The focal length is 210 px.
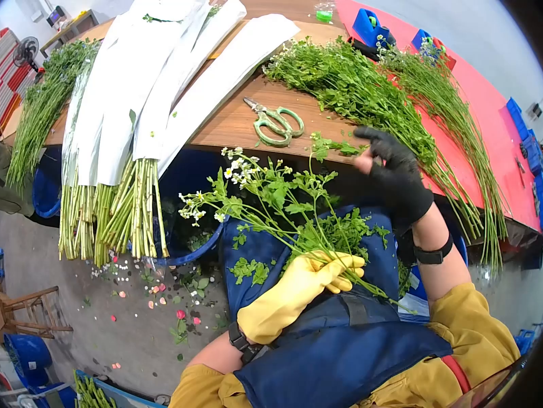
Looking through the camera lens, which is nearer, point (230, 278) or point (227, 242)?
point (230, 278)

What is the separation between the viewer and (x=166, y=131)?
369 mm

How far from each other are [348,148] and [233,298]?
0.41 metres

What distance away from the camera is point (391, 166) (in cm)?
24.8

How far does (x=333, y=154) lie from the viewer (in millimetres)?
401

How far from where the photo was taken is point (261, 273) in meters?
0.46

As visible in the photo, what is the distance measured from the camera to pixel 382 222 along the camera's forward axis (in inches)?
19.71

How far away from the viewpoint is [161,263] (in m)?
0.56

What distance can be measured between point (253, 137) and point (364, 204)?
35.3 cm

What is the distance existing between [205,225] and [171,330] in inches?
25.53

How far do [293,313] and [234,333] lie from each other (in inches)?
3.87

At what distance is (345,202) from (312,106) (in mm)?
268

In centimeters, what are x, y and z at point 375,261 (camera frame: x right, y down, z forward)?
(25.8, 13.8, 45.3)

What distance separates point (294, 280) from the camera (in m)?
0.30

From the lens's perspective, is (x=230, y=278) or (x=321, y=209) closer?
(x=230, y=278)

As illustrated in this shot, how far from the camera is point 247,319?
0.928 ft

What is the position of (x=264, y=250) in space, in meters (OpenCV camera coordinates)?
(-0.017, 0.114, 0.506)

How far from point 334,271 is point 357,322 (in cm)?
9.0

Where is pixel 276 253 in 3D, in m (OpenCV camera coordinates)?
(0.013, 0.120, 0.502)

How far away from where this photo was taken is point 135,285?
0.98 m
